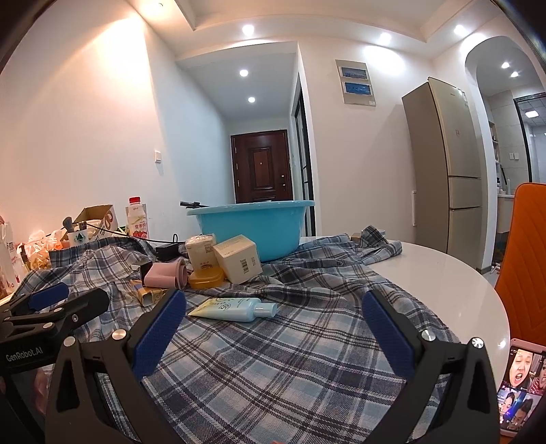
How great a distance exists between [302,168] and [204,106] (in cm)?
177.9

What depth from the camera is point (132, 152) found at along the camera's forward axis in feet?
3.564

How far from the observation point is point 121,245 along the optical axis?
448 mm

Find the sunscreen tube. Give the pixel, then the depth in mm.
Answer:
(232, 309), 230 mm

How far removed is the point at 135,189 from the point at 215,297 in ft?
4.041

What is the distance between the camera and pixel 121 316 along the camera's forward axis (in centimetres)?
20.9

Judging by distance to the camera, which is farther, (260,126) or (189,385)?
(260,126)

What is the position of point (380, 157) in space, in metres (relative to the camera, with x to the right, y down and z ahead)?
(0.937, -0.624, 1.574)

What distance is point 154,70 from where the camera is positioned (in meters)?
1.150

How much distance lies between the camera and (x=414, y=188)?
5.245 feet

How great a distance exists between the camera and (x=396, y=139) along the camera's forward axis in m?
1.528

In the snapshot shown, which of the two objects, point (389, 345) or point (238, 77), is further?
point (238, 77)

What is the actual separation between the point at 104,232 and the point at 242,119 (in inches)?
156.11

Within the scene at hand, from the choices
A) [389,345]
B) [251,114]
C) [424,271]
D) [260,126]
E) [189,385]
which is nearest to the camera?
[389,345]

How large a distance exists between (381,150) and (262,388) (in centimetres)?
190.2

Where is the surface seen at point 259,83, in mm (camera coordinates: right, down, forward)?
(-177, -2012, 2391)

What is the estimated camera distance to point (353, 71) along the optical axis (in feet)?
4.674

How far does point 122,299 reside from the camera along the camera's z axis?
280 millimetres
